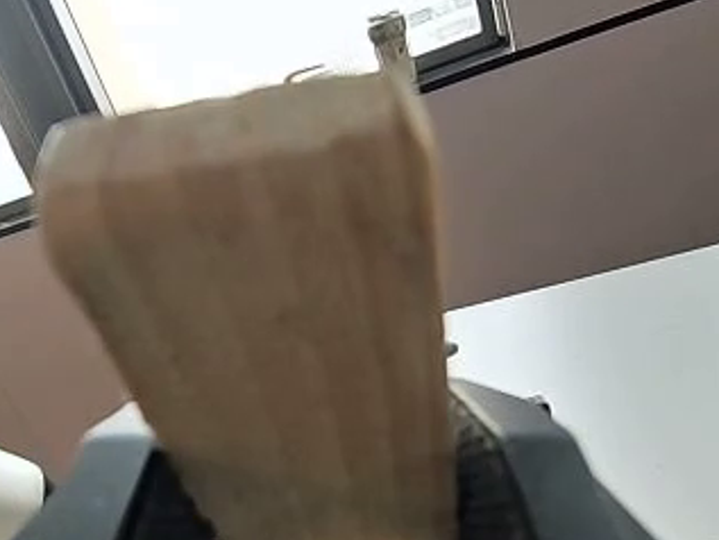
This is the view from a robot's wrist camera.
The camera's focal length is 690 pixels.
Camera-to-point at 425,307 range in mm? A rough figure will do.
65
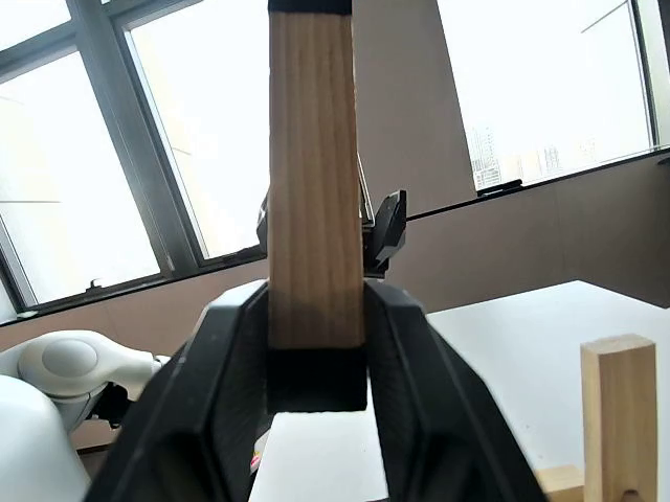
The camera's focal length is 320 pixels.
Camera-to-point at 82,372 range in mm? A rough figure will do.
304
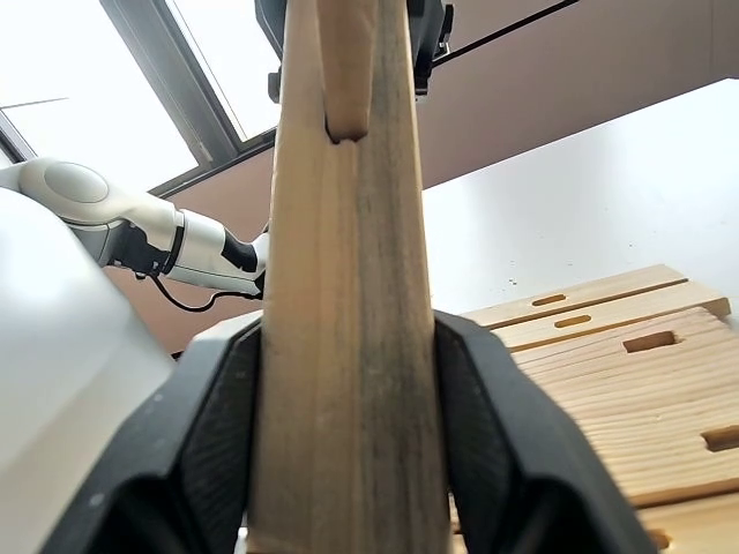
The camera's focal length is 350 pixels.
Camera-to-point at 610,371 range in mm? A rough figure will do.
267
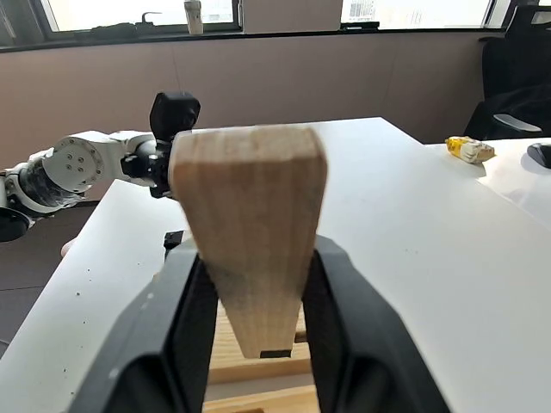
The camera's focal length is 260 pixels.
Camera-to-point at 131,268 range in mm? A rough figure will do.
384
